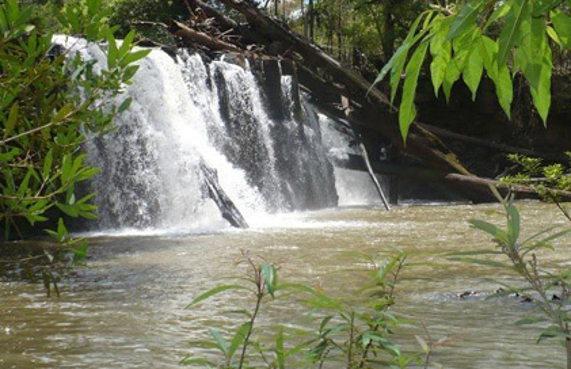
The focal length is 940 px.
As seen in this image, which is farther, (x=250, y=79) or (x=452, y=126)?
(x=452, y=126)

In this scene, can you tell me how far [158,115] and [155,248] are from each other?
5779 millimetres

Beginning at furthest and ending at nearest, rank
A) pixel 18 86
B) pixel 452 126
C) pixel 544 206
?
pixel 452 126 > pixel 544 206 > pixel 18 86

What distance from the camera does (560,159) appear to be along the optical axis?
23.9 metres

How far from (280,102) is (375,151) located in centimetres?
374

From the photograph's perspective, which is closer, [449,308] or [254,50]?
[449,308]

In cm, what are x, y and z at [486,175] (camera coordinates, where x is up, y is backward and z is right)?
(23, -2457, 525)

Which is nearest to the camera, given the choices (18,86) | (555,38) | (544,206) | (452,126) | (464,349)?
(555,38)

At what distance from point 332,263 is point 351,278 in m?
1.05

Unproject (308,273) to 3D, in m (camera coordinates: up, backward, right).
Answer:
(-0.86, -9.20, 0.22)

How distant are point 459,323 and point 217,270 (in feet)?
11.9

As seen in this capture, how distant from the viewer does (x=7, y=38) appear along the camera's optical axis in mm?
3459

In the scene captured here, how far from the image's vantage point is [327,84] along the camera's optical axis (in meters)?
19.8

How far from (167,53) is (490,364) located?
14263mm

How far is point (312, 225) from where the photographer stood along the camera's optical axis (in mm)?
15276

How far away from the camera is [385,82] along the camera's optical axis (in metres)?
23.6

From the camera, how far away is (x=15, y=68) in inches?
139

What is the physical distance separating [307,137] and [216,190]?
6207 mm

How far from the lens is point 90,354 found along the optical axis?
5789 mm

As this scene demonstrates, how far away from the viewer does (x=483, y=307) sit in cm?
716

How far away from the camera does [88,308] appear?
24.8 feet

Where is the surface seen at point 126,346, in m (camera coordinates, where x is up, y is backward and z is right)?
(-1.03, -6.04, -1.01)

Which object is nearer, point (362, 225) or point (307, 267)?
point (307, 267)
